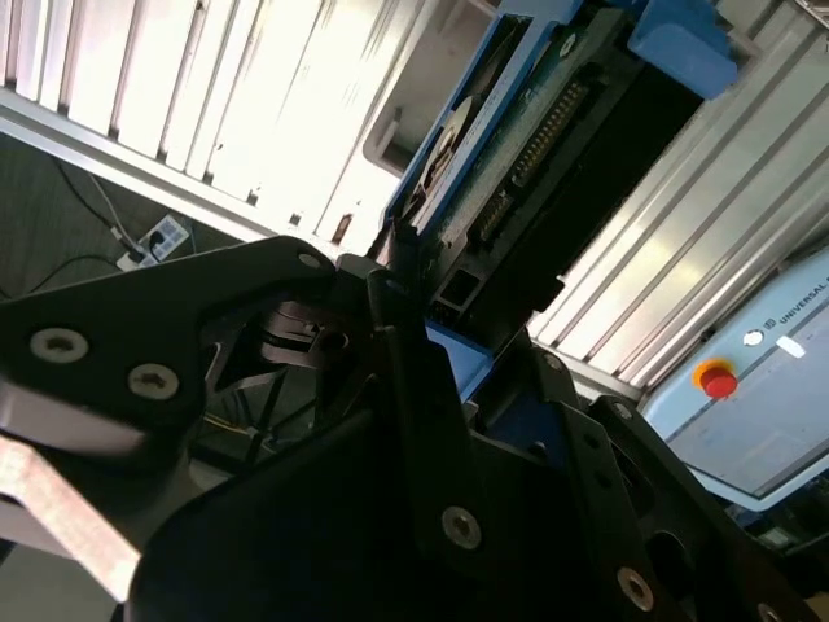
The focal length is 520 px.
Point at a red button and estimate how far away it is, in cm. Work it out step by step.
Position in the image: (718, 381)
Endpoints: (707, 371), (730, 395)
Apparent size = sqrt((730 - 707)**2 + (395 - 371)**2) = 33 px
Actual size ~ 3.0 cm
Distance = focal length * actual size / apparent size = 520 * 3.0 / 33 = 47.3 cm
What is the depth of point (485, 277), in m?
0.121
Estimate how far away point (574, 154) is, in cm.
10.6
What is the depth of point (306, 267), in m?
0.106
